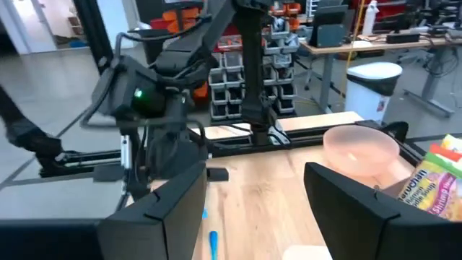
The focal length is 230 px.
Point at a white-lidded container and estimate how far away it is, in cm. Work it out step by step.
Pixel: (372, 76)
Endpoints: (347, 78), (390, 95)
Size in the image = sqrt((390 - 347)^2 + (95 - 78)^2) = 46 px
Actual size ≈ 39.0 cm
Depth = focal length * actual size / size in the image = 230 * 39.0 / 46 = 195.0 cm
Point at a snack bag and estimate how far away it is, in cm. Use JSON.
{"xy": [430, 192], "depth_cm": 40.7}
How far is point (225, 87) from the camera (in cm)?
225.0
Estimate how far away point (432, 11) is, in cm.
253.7
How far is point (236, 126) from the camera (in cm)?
80.2
